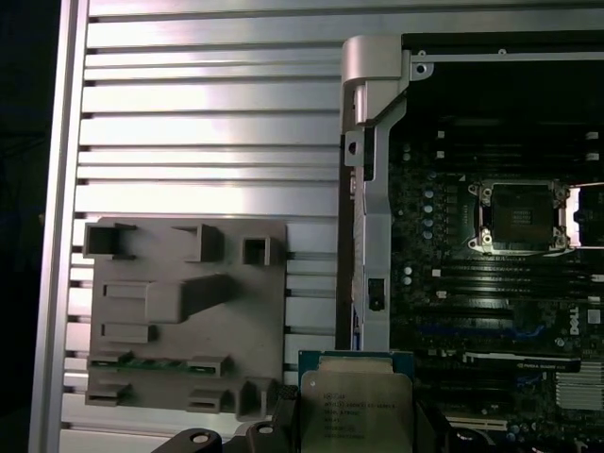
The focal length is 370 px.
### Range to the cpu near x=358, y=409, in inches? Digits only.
5.1

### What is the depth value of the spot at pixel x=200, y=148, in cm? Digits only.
42.4

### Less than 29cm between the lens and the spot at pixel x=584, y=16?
No.

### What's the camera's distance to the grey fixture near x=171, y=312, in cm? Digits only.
26.5

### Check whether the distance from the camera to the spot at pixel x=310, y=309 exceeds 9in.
Yes.

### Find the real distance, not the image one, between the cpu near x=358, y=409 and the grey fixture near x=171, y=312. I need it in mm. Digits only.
177

